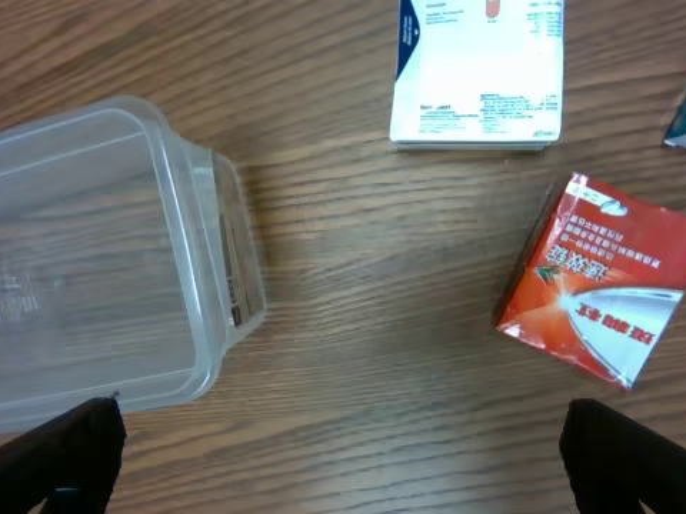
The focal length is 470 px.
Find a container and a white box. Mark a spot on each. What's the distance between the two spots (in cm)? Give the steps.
Container: pixel (69, 240), depth ≈ 32.0 cm
White box: pixel (478, 86), depth ≈ 22.0 cm
Gap across the image ≈ 26.2 cm
Depth gap = 32.0 - 22.0 = 10.0 cm
Straight-line distance = √(gap across the image² + depth gap²) = √(26.2² + 10.0²) = 28.0 cm
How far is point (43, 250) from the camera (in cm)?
32.5
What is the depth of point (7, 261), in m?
0.332
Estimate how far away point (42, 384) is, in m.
0.333
